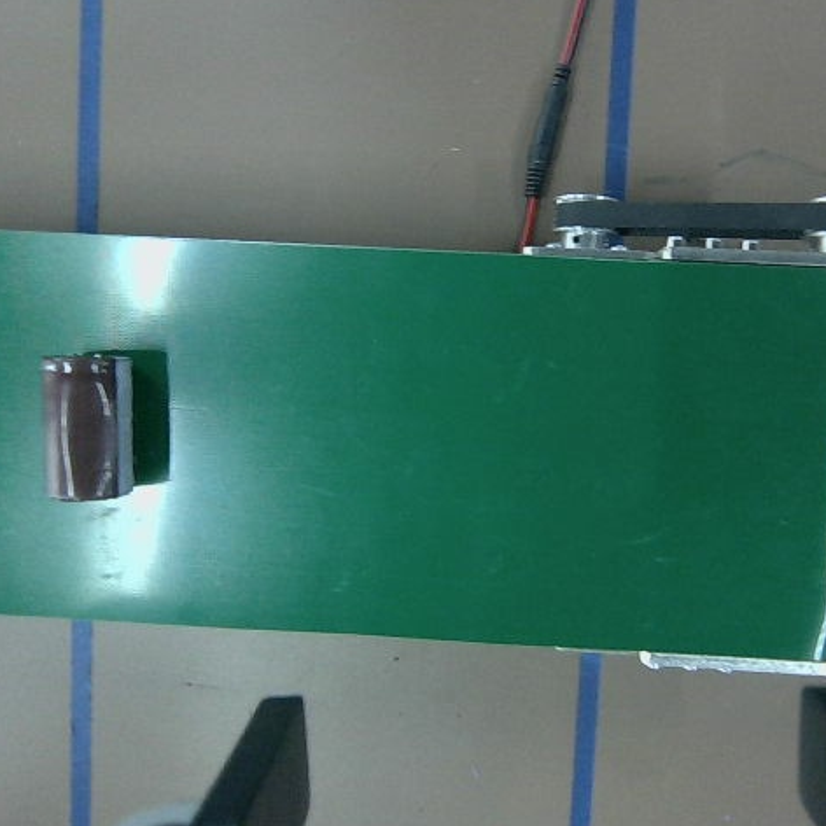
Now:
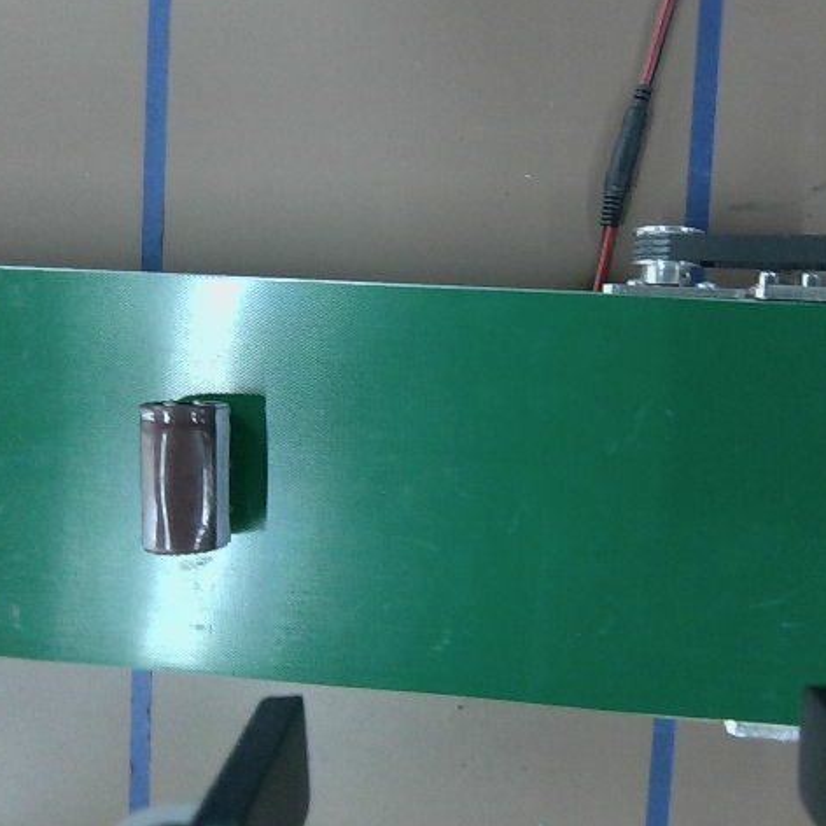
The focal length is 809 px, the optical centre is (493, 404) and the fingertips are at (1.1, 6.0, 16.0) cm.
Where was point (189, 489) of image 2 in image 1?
[92, 437]
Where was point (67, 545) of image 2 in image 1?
out of view
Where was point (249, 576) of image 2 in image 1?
[154, 526]
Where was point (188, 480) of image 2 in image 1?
[90, 428]
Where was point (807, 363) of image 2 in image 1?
[708, 320]
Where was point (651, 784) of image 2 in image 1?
[578, 728]
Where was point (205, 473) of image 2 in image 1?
[107, 422]
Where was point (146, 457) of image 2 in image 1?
[48, 407]
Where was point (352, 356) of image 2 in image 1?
[253, 312]
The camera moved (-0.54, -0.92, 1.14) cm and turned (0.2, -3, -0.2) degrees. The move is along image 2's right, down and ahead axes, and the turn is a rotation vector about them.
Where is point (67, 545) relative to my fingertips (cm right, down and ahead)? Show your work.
In image 1: out of view, so can't triangulate
Estimated depth ≈ 30.6 cm
Right of the camera = (x - centre x) · depth / focal length = (67 - 493) · 30.6 / 809 = -16.1 cm
Down from the camera = (y - centre y) · depth / focal length = (545 - 404) · 30.6 / 809 = 5.3 cm
From the fingertips = (right, down, depth) - fingertips = (-16.1, 5.3, 30.6) - (1.1, 6.0, 16.0) = (-17.2, -0.7, 14.6) cm
Between the fingers? no
